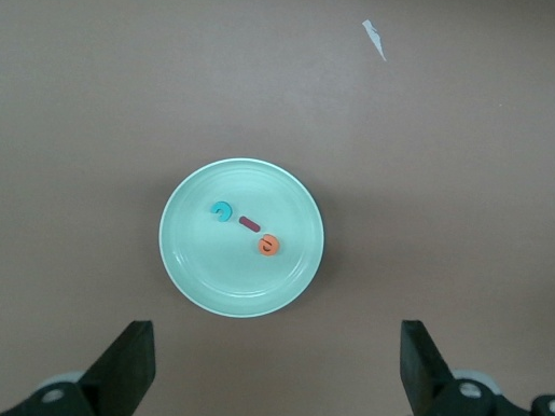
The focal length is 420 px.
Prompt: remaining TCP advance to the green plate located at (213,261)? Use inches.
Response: Looks like 14.0 inches.

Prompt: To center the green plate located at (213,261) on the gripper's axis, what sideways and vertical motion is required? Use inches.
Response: The in-plane displacement from the gripper axis to the green plate located at (213,261) amounts to 4.1 inches left and 3.2 inches down.

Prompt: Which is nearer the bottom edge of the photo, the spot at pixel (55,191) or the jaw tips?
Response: The jaw tips are closer to the bottom edge than the spot at pixel (55,191).

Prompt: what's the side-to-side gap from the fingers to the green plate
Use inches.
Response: 4.1 inches left to line up with the green plate.

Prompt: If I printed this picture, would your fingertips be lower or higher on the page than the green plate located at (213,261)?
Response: In the picture, the fingertips appear lower than the green plate located at (213,261).

